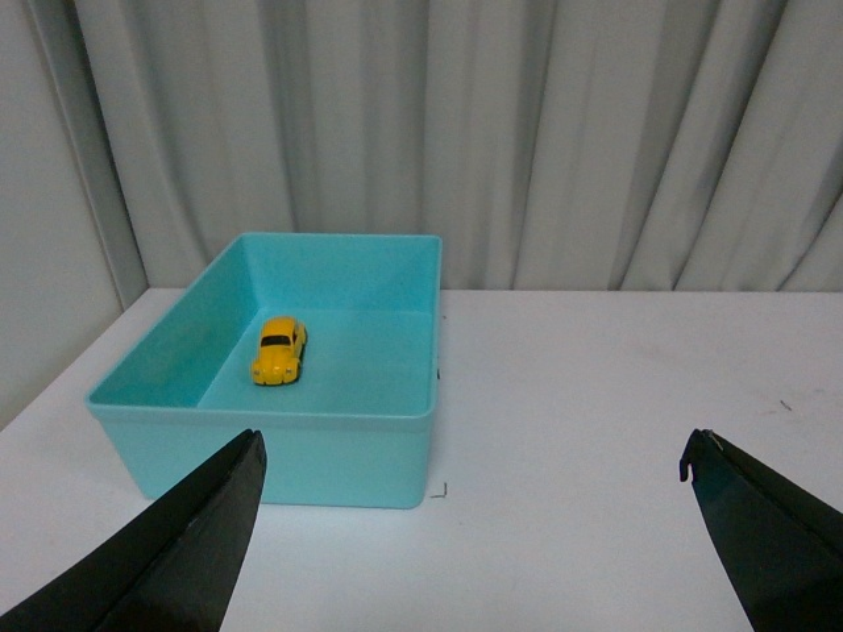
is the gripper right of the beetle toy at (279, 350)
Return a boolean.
True
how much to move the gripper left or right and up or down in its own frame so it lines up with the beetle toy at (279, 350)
14.8 centimeters left, 21.5 centimeters down
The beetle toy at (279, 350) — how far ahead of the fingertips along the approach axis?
36.2 centimeters
